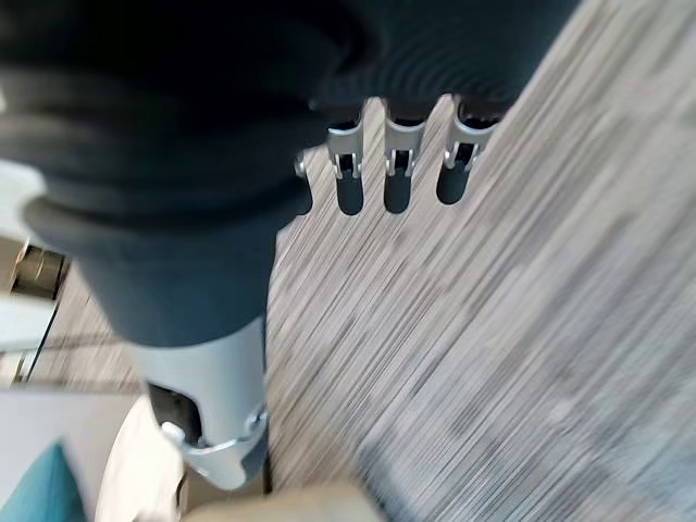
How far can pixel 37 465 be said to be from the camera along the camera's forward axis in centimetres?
44.0

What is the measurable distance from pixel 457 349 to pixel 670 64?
0.628 m

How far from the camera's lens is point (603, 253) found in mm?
584

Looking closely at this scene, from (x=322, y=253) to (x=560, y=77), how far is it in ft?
2.394

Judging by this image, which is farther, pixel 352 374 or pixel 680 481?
pixel 352 374

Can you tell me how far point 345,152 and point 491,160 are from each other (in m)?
0.753

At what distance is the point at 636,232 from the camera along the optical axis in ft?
1.834

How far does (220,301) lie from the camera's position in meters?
0.054

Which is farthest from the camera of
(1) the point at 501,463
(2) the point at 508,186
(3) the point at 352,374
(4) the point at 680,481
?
(3) the point at 352,374

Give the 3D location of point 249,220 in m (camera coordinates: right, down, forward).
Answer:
(-0.012, -0.008, 0.050)

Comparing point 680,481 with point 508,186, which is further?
point 508,186

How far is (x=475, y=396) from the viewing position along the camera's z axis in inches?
26.25

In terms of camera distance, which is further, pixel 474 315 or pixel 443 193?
pixel 474 315

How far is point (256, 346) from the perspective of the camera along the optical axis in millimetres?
65

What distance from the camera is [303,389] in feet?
3.307

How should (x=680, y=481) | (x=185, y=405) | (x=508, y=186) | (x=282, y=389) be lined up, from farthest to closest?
(x=282, y=389) > (x=508, y=186) > (x=680, y=481) > (x=185, y=405)

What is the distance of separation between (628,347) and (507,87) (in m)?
0.641

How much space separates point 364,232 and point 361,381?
1.370 feet

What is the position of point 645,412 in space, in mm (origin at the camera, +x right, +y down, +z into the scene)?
(452, 196, 493)

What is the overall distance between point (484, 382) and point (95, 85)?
2.413 ft

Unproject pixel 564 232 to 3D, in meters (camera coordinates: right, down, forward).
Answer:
(0.428, -0.082, 0.633)

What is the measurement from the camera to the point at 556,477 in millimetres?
546

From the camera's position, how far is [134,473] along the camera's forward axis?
1.018 metres
